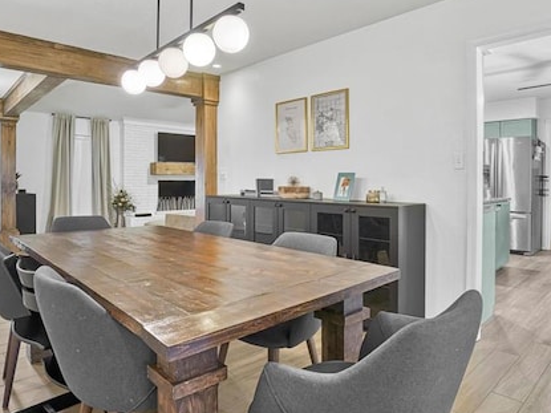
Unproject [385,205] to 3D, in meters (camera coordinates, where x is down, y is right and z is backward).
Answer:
(-0.02, 0.81, -2.92)

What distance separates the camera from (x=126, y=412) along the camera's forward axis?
120cm

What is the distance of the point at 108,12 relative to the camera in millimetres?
2931

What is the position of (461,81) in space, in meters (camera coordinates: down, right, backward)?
(-0.90, 1.34, -2.82)

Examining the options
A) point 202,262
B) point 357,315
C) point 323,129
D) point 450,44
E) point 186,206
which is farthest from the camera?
point 186,206

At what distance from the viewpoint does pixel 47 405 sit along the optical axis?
1.86 metres

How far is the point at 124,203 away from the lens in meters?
7.42

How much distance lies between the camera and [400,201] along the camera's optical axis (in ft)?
10.5

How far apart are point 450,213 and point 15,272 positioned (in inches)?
111

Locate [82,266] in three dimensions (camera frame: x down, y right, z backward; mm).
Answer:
(263, -856, -1726)

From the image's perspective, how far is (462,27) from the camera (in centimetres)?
279

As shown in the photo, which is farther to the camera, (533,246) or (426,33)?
(533,246)

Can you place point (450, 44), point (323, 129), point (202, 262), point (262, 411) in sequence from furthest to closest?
point (323, 129) > point (450, 44) > point (202, 262) > point (262, 411)

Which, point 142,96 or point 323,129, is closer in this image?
point 323,129

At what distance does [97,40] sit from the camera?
3.52 metres

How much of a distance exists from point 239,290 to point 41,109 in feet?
22.6

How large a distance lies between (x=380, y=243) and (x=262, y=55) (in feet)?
7.95

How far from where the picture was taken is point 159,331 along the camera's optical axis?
992mm

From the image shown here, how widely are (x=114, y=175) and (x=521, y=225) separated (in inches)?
280

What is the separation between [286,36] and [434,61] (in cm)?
136

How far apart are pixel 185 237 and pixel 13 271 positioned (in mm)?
1024

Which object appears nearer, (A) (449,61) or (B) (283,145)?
(A) (449,61)

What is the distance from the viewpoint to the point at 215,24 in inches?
67.3
